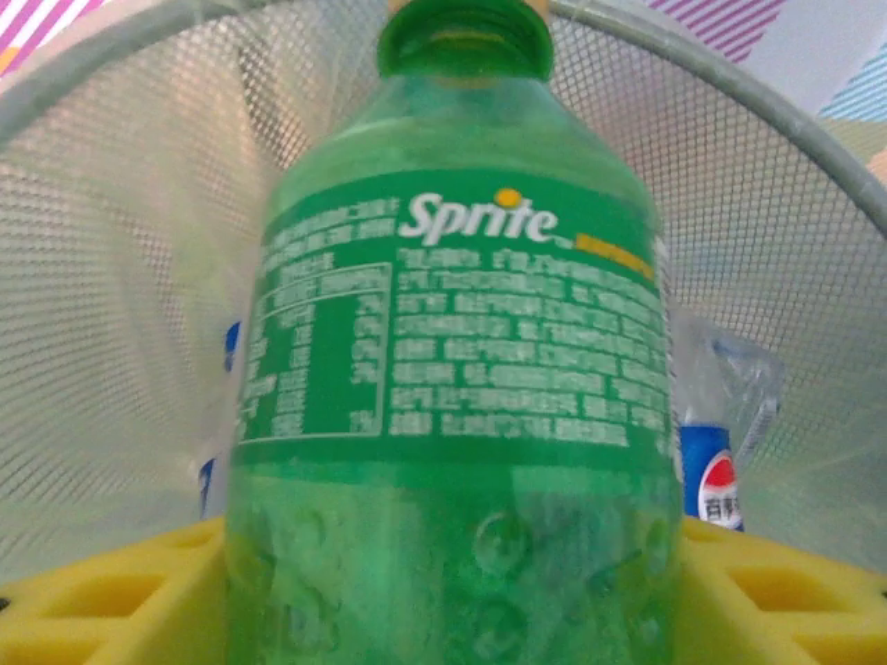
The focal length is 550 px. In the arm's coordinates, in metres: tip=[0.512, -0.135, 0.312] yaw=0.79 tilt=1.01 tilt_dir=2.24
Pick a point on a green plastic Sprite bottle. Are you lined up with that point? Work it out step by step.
Green plastic Sprite bottle: at (458, 347)
Spot straight below the gripper: (440, 540)
Error right in the image ≈ -0.007 m, ignoring height (the point only appears right of the landing spot because of the viewpoint)
Error up in the image ≈ 0.013 m
Image right, in the arm's axes = (cos(yaw), sin(yaw)) = (cos(0.79), sin(0.79)) = (0.704, 0.710)
Image up, in the arm's axes = (-sin(yaw), cos(yaw)) = (-0.710, 0.704)
Move = error right · image right + error up · image up = -0.007 · (0.704, 0.710) + 0.013 · (-0.710, 0.704) = (-0.014, 0.004) m
New position = tip + move = (0.512, -0.135) + (-0.014, 0.004) = (0.498, -0.131) m
Distance to move = √((-0.014)² + 0.004²) = 0.015 m
Lined up (within 0.02 m)? 0.015 < 0.02, so yes
